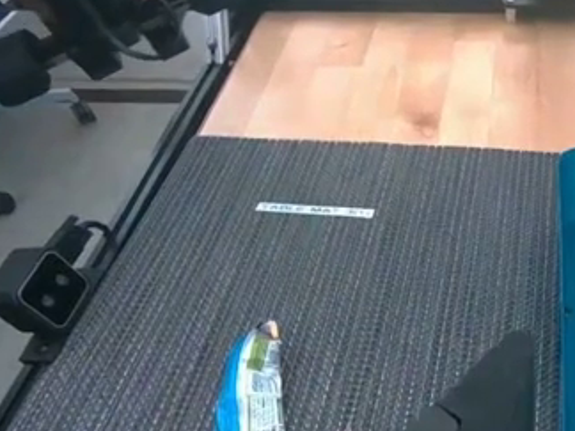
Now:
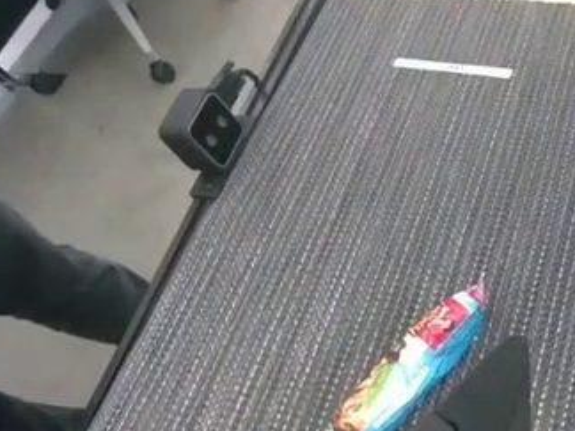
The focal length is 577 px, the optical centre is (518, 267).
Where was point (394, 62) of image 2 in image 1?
[257, 207]
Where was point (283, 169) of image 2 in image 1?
[133, 323]
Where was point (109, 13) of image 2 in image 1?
out of view
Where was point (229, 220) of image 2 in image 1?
[68, 385]
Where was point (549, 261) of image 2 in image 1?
[418, 397]
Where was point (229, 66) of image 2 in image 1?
[73, 220]
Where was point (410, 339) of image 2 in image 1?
out of view
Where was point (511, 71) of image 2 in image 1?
[374, 211]
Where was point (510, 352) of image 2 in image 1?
on the gripper
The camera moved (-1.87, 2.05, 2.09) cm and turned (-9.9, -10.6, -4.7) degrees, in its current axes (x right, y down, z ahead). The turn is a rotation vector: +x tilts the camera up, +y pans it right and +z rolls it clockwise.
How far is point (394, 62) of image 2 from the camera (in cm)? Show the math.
Match in image 1: (257, 207)
Lens distortion: small
Corrected for the turn = (257, 207) rotated by (9.9, 10.6, 4.7) degrees = (380, 94)
Shift in y = 94 - 62 = 32 px
Pixels from centre = 94 - 267 = -173 px
Depth = (focal length * move down - pixels from centre * move ahead) / shift = (577 * 2.05 - (-173) * 2.09) / 32 = (1182.85 - (-361.57)) / 32 = 1544.42 / 32 = 48.3 cm
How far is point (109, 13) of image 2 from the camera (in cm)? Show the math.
Match in image 1: out of view, so can't triangulate
Depth ≈ 191.7 cm
